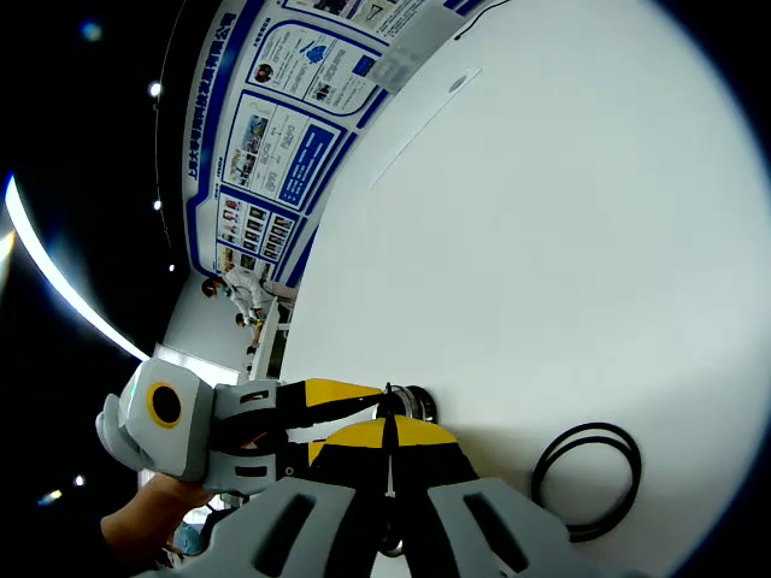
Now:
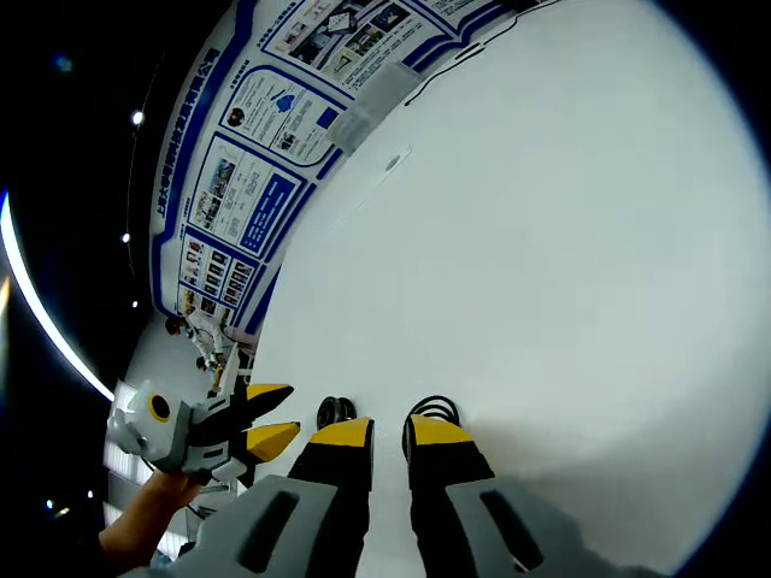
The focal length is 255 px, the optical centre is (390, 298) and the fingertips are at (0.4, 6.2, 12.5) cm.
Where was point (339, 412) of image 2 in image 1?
[413, 403]
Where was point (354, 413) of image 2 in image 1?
[433, 406]
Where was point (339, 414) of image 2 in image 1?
[412, 406]
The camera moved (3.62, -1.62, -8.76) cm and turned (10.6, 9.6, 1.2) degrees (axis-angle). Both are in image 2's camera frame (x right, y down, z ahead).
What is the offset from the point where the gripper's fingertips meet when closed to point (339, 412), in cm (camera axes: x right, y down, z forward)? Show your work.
In image 1: (413, 403)
Lens distortion: small
Without the rotation = (413, 403) rotated by (-10.6, -9.6, -1.2) degrees = (373, 463)
Parallax in y = 463 - 412 = 51 px
Pixels from centre = 463 - 298 = 165 px
Depth = (focal length * move down - pixels from centre * move ahead) / parallax = (255 * (-1.62) - 165 * (-8.76)) / 51 = (-413.1 - (-1445.4)) / 51 = 1032.3 / 51 = 20.2 cm
Right of the camera: about -4.4 cm
Down from the camera: about 9.8 cm
Offset = (right, down, depth) - fingertips = (-4.4, 9.8, 20.2) - (0.4, 6.2, 12.5) = (-4.8, 3.6, 7.7) cm
Between the fingers? no
